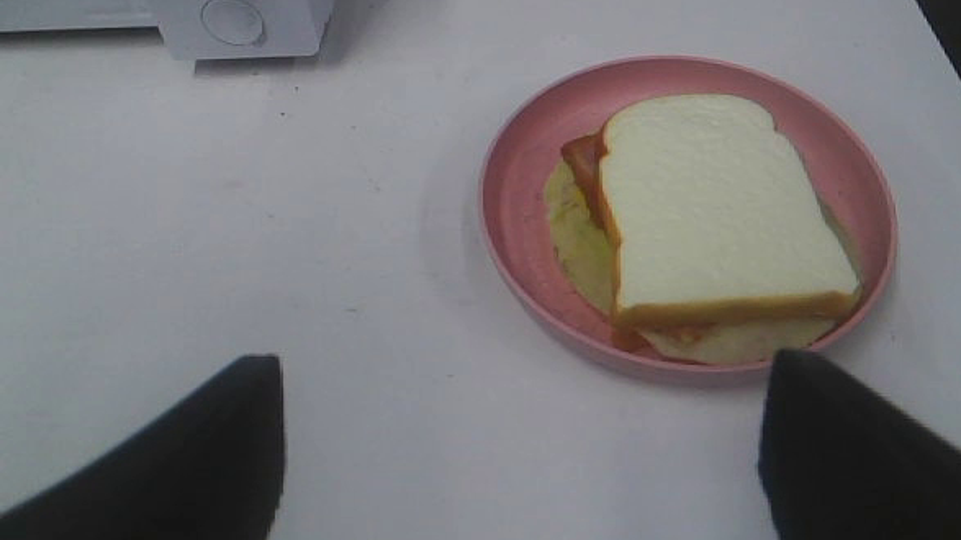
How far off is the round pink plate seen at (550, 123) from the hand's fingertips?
About 36.6 cm.
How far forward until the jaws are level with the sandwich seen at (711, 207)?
Something like 26.1 cm.
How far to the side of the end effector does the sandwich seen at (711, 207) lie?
Probably 9.5 cm to the right.
